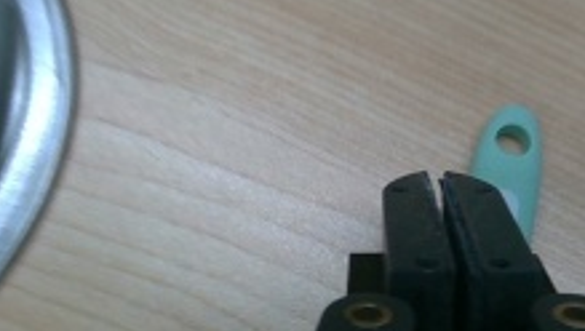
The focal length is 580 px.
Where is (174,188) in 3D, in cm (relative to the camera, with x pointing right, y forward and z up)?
(-2.5, 13.3, -0.5)

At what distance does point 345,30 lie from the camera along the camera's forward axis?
5.57 inches

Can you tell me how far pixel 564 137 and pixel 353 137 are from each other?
1.90 inches

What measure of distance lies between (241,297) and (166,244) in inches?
0.80

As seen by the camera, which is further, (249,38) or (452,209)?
(249,38)

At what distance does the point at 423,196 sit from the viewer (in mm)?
91

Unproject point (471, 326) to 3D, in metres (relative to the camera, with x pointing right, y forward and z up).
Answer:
(0.023, 0.071, -0.021)

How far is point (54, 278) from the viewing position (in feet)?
0.427

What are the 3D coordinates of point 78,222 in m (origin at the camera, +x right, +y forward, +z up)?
(-0.045, 0.134, -0.013)

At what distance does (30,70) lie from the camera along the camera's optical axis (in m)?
0.145

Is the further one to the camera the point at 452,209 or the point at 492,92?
the point at 492,92

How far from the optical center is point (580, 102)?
0.417 ft

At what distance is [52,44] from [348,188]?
7.7 centimetres

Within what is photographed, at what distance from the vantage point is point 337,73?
5.43 inches

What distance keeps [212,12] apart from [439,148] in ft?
0.213

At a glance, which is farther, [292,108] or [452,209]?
[292,108]

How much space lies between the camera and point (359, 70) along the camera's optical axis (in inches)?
5.41

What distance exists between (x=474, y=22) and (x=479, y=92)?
0.019 meters

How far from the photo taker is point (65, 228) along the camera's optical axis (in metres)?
0.134

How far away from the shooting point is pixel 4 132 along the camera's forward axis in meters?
0.141

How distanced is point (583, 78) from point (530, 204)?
0.035 m
